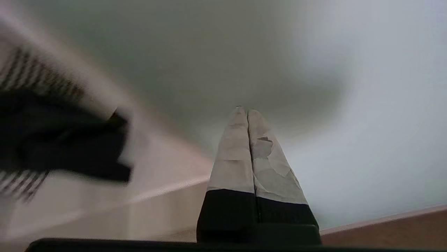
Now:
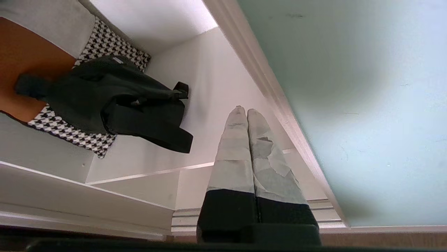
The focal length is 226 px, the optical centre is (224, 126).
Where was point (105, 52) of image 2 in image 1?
[25, 83]
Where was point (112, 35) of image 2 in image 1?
[36, 63]
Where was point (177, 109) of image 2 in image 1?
[114, 140]
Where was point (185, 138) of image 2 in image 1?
[122, 173]
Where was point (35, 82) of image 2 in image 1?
out of view
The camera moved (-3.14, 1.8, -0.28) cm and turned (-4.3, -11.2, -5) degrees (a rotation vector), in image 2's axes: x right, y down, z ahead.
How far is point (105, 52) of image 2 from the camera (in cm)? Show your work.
Match in image 1: (25, 83)
Lens distortion: small
Without the rotation = (25, 83) rotated by (4.3, 11.2, 5) degrees = (94, 59)
Parallax in x = 94 − 105 = -11 px
Pixels from centre = 94 − 224 = -130 px
Depth = (focal length × move right − pixels from centre × move ahead) ÷ parallax = (226 × (-3.14) − (-130) × (-0.28)) ÷ (-11) = (-709.64 − 36.4) ÷ (-11) = -746.04 ÷ (-11) = 67.8 cm
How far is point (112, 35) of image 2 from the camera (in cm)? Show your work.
Match in image 1: (36, 63)
Lens distortion: small
Without the rotation = (36, 63) rotated by (4.3, 11.2, 5) degrees = (104, 41)
Parallax in x = 104 − 112 = -8 px, too small to triangulate
Depth ≈ 71.7 cm
